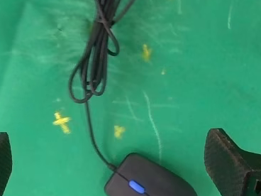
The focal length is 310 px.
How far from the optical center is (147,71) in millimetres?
295

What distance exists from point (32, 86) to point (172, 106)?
0.452ft

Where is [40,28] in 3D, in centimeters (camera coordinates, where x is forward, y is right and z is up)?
(24.7, -7.3, 5.6)

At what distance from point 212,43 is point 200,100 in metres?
0.056

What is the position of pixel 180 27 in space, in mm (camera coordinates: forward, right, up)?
(300, 45, 64)

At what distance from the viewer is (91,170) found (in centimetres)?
29.1

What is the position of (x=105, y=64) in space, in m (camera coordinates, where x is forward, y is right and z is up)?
(0.250, -0.020, 0.026)

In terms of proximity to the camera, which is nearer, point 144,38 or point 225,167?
point 225,167

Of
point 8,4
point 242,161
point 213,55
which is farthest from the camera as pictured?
point 213,55

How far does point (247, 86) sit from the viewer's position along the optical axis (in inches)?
13.62

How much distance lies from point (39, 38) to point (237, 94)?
0.700 feet

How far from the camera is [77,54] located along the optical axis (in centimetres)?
26.4

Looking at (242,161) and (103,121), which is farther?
(103,121)

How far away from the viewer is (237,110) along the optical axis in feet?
1.142

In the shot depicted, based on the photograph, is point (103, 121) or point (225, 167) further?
point (103, 121)

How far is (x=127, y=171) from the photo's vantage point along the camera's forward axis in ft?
0.965

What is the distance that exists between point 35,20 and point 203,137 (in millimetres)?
207

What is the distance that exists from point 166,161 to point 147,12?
148 mm

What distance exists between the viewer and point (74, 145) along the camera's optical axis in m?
0.279

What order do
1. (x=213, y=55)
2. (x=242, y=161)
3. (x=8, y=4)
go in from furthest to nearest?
1. (x=213, y=55)
2. (x=8, y=4)
3. (x=242, y=161)

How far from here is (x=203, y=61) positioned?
0.318 m

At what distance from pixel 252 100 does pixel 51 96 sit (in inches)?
8.60

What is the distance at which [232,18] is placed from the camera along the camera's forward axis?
0.322 metres
